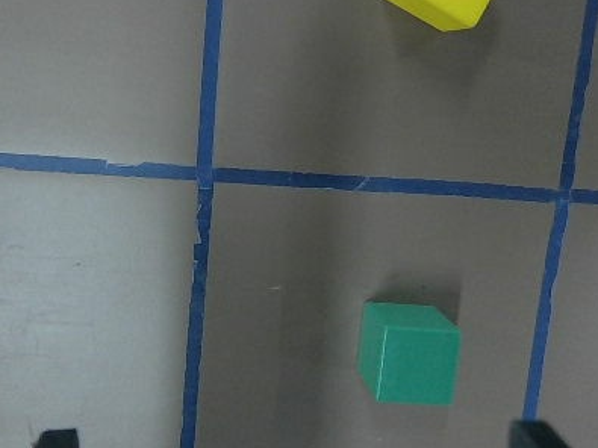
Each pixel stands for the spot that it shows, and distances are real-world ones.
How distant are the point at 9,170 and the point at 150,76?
0.106 m

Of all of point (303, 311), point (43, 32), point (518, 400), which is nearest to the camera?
point (43, 32)

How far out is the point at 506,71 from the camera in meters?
0.464

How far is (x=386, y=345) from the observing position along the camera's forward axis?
44.0 cm

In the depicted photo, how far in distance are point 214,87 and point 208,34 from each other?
0.033 meters

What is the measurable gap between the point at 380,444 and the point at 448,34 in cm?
28.2

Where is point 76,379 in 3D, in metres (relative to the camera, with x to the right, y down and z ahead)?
(-0.148, 0.103, 0.461)

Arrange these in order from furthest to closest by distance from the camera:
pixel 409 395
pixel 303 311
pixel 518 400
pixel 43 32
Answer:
pixel 518 400
pixel 303 311
pixel 409 395
pixel 43 32

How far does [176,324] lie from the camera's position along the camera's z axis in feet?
1.522

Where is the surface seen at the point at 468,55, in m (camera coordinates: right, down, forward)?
(0.108, -0.109, 0.458)

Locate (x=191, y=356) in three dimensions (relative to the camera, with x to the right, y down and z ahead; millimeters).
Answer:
(-72, 89, 470)

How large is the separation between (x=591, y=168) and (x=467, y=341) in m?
0.143

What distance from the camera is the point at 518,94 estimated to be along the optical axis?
469 mm

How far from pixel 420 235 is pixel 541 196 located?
0.281 feet

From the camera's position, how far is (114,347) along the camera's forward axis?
1.511ft

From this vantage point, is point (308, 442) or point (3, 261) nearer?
point (3, 261)

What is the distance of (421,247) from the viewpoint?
0.480 metres

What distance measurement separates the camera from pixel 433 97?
1.508ft

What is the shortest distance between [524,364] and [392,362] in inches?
4.78

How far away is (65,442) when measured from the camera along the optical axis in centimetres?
13.7

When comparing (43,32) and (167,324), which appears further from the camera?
(167,324)

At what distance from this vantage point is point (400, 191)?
470mm

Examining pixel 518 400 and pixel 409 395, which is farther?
pixel 518 400
